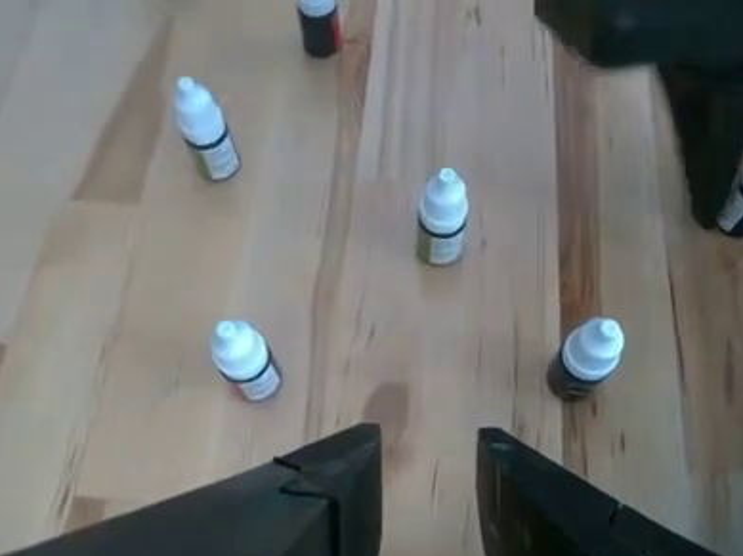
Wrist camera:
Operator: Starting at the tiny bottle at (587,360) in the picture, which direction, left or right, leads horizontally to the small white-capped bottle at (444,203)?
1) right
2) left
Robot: 2
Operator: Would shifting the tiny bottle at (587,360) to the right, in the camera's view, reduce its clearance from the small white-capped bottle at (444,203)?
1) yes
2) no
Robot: 2
